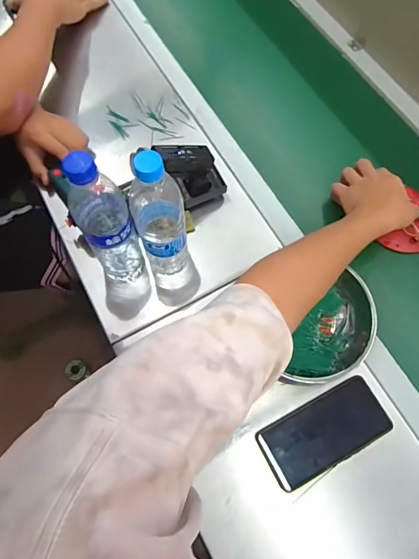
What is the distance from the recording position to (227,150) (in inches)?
26.83

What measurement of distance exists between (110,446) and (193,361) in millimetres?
98

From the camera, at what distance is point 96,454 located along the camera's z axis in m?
0.191

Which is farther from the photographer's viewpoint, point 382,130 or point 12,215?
point 382,130

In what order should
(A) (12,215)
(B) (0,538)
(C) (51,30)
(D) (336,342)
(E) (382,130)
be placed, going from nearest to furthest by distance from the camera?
1. (B) (0,538)
2. (D) (336,342)
3. (C) (51,30)
4. (A) (12,215)
5. (E) (382,130)

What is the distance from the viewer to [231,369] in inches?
11.70

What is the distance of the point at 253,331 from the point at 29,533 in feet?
0.705

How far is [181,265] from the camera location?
0.590 m

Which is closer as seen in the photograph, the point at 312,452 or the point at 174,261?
the point at 312,452

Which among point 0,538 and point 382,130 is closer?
point 0,538

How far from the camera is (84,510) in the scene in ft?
0.550

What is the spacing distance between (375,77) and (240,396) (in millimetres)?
748

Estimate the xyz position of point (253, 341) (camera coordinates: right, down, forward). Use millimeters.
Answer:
(38, 53, 332)

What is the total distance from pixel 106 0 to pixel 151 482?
37.31 inches

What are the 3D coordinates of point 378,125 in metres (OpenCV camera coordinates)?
(0.443, -0.405, 1.012)

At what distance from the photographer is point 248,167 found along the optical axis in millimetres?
672

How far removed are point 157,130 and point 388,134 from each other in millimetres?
645

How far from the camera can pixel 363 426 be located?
1.609 ft

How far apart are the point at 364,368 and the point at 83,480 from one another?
1.459ft

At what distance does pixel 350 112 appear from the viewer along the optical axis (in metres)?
1.062

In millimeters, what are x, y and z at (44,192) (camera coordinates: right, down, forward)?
(-273, -144, 637)

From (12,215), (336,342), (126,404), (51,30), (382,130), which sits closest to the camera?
(126,404)

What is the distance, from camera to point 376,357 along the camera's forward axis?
535 mm
